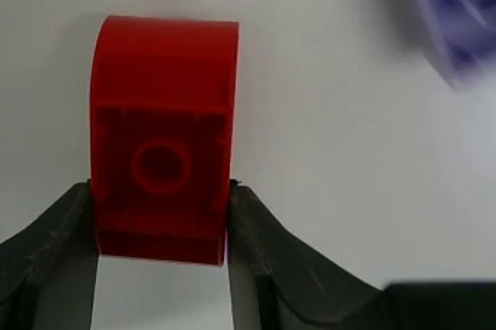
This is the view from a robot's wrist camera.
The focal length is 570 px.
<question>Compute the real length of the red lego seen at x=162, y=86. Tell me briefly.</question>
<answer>close to 2.3 in</answer>
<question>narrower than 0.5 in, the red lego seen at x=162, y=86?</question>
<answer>No.</answer>
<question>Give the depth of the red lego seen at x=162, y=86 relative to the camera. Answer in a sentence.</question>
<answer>I'd say 4.9 in.</answer>
